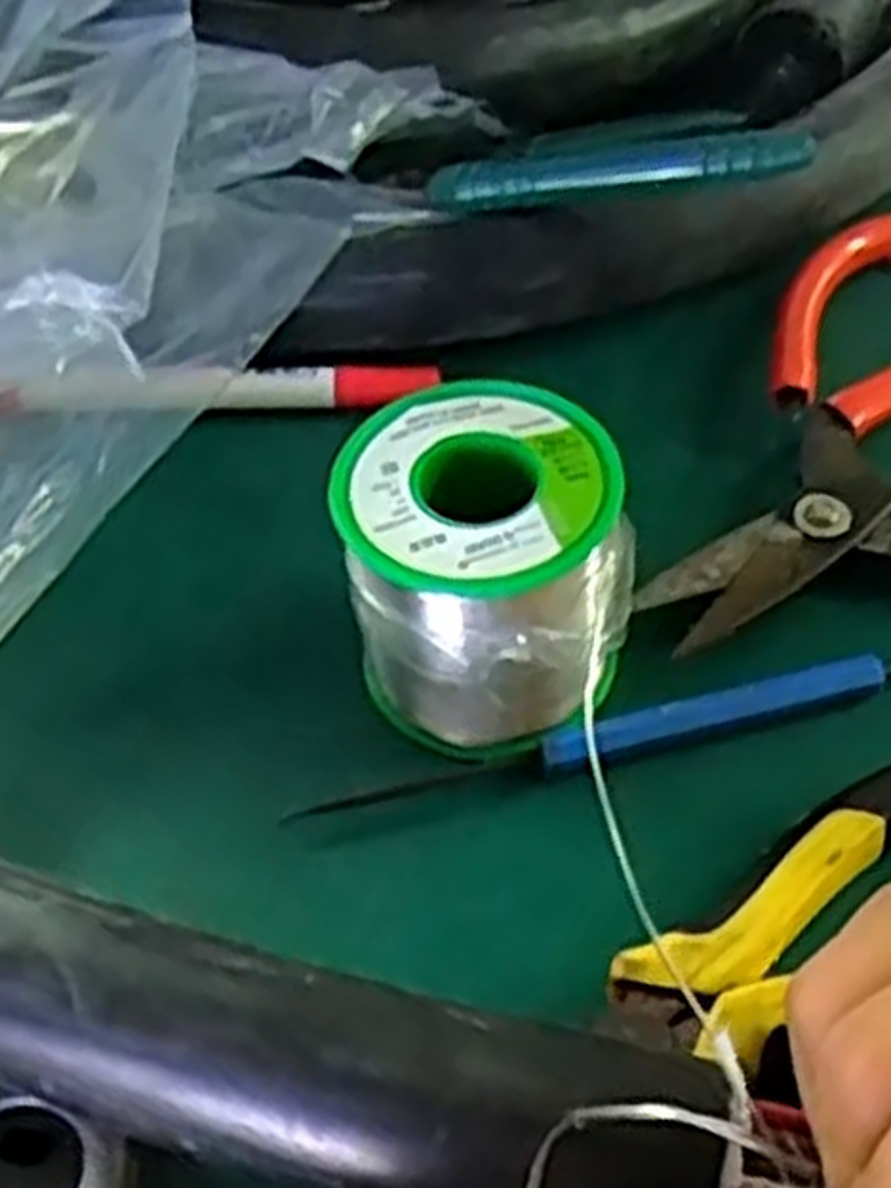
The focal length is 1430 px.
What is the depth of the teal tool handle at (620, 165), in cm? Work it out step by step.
Endpoints: (425, 192), (815, 143)
Actual span ≈ 9.4 cm
Span in the image = √((815 - 425)² + (192 - 143)²) = 393 px
Distance from the camera = focal length · actual span / span in the image = 1430 · 9.4 / 393 = 34.2 cm
